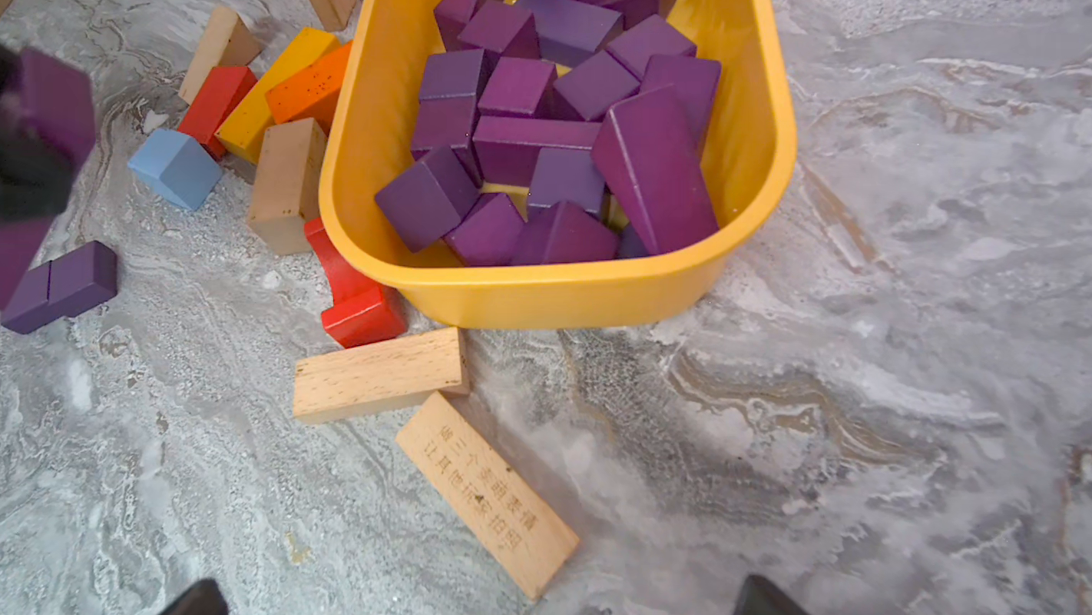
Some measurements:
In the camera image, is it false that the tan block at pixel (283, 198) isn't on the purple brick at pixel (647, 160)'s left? yes
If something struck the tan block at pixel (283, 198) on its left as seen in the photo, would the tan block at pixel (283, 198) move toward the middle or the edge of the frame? the middle
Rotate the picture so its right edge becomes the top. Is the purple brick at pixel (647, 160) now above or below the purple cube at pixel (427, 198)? above
